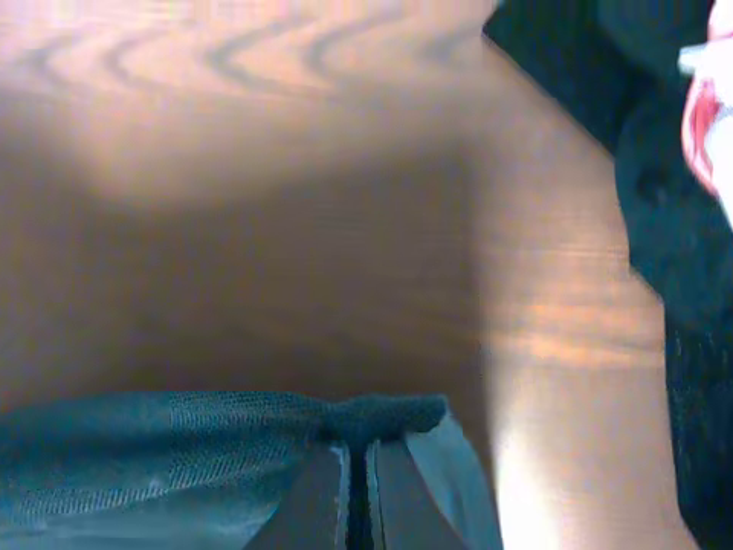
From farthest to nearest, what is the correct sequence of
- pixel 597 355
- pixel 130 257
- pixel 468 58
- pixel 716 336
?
pixel 130 257 > pixel 468 58 > pixel 597 355 > pixel 716 336

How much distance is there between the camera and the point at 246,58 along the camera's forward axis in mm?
445

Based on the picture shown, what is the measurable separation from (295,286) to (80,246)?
21.7cm

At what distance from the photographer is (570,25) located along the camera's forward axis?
1.173 feet

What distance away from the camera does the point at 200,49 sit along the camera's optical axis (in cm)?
45.5

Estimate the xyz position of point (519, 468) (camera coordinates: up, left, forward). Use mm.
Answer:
(-144, -114, 370)

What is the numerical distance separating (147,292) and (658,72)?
427 mm

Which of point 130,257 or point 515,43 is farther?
point 130,257

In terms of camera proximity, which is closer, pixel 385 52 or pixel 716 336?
pixel 716 336

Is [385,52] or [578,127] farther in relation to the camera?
[385,52]

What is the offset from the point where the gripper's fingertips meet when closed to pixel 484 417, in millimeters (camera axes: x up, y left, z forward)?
(-74, -91, 283)

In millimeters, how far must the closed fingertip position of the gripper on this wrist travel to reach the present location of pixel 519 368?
307

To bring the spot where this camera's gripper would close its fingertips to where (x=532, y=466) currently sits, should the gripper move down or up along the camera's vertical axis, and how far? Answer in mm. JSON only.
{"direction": "down", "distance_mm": 108}

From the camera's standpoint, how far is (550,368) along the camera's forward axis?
0.372 m

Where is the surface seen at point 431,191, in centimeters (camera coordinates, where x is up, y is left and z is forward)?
(6.7, -5.2, 40.2)

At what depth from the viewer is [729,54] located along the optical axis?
0.275 meters

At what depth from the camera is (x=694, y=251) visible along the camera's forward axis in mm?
330

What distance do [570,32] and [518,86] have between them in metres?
0.053

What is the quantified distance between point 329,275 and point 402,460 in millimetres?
340

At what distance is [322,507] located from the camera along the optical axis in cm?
6.4

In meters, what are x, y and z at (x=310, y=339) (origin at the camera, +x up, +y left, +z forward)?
(-0.053, 0.046, 0.409)

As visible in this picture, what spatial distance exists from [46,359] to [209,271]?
184mm

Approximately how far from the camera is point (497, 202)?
1.282ft

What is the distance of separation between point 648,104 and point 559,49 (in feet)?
0.271

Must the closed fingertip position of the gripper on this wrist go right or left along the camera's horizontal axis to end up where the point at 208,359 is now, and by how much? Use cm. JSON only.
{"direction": "left", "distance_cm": 13.4}

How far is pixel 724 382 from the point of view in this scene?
0.332 meters

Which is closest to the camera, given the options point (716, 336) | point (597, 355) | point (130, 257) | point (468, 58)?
point (716, 336)
